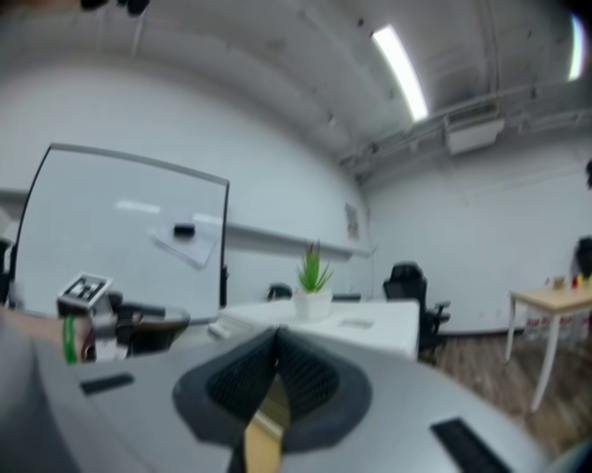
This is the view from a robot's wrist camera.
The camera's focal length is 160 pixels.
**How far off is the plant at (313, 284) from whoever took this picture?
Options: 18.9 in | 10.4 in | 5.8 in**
10.4 in

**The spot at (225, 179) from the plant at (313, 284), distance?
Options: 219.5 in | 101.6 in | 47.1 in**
47.1 in

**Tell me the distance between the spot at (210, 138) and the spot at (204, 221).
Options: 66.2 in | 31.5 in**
31.5 in

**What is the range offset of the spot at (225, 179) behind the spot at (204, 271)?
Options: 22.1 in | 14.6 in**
14.6 in

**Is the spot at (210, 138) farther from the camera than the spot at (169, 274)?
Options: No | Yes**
Yes

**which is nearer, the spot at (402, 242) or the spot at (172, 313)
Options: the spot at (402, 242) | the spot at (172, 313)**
the spot at (172, 313)

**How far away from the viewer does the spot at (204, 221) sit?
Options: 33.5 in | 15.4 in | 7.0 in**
33.5 in

